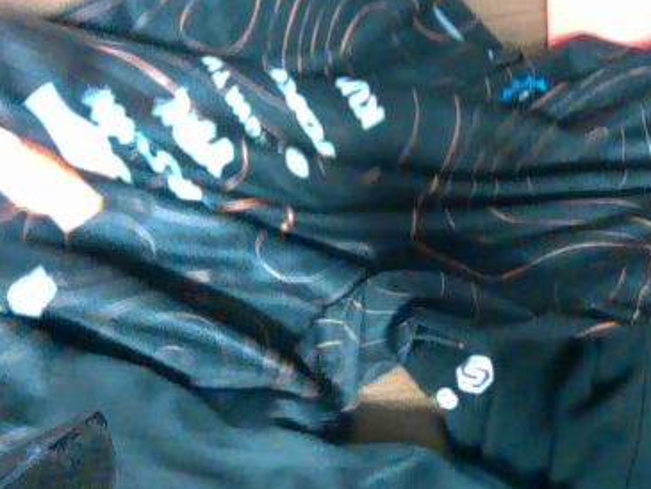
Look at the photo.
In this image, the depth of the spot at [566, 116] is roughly 28.8cm.
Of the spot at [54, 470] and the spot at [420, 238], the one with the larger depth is the spot at [420, 238].
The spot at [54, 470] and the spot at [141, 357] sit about 20.5cm from each other.
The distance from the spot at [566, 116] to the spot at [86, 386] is 27.0cm.
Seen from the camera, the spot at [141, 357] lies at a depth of 28.1cm.
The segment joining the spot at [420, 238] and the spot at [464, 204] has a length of 2.8cm.
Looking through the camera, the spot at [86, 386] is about 28.2cm away.
